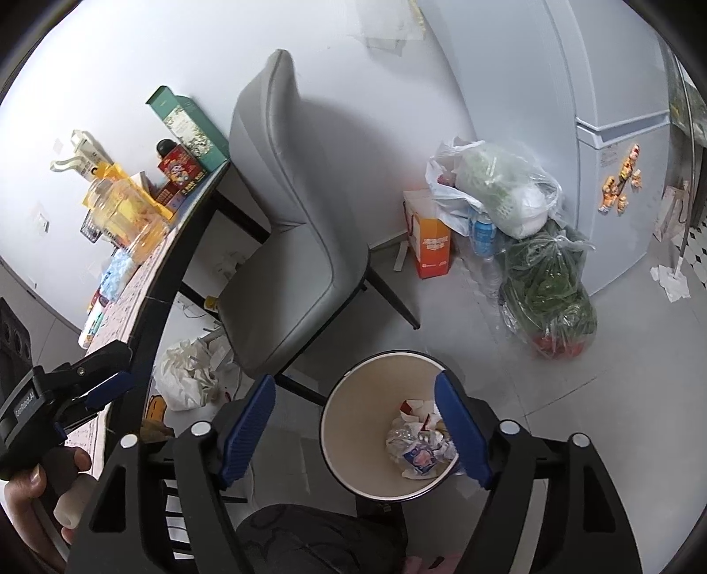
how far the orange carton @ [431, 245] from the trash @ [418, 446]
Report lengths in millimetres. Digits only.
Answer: 620
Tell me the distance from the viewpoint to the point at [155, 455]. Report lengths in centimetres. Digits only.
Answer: 6.0
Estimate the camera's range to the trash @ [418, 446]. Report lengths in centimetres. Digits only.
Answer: 50.8
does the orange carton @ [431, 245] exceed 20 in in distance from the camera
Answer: Yes.
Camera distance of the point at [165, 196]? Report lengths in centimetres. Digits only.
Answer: 64.5
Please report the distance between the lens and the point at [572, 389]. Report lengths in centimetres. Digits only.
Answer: 55.0
